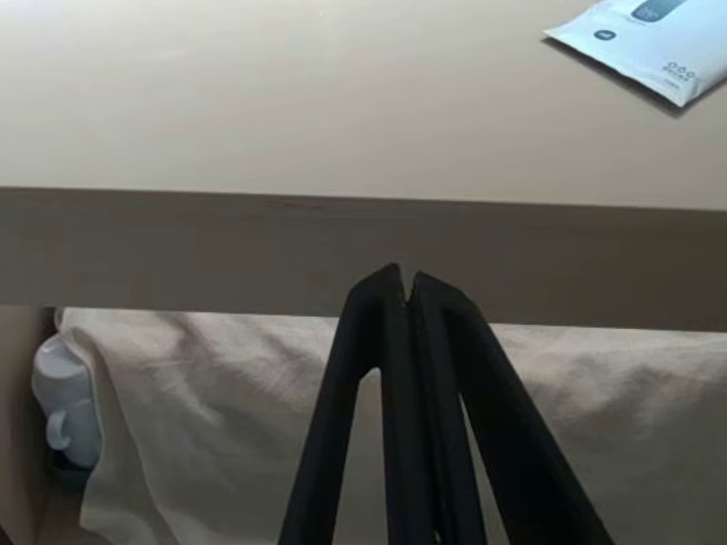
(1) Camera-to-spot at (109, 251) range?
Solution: 48.7 cm
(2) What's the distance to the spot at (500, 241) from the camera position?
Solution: 46.5 cm
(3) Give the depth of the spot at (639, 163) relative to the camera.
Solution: 46.7 cm
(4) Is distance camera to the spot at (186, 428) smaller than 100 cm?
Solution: yes
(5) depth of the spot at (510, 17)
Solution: 56.0 cm
